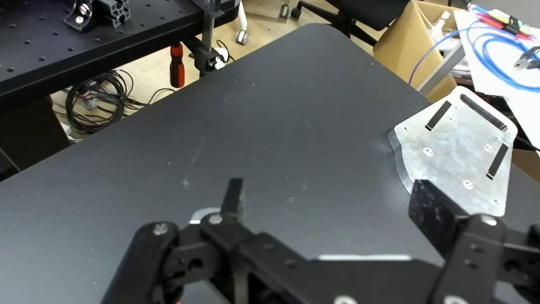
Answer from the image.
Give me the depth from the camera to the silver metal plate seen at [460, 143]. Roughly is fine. approximately 490 mm
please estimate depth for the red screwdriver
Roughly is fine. approximately 566 mm
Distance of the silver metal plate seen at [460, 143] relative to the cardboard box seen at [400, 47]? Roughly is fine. approximately 1001 mm
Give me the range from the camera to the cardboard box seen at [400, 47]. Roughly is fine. approximately 1346 mm
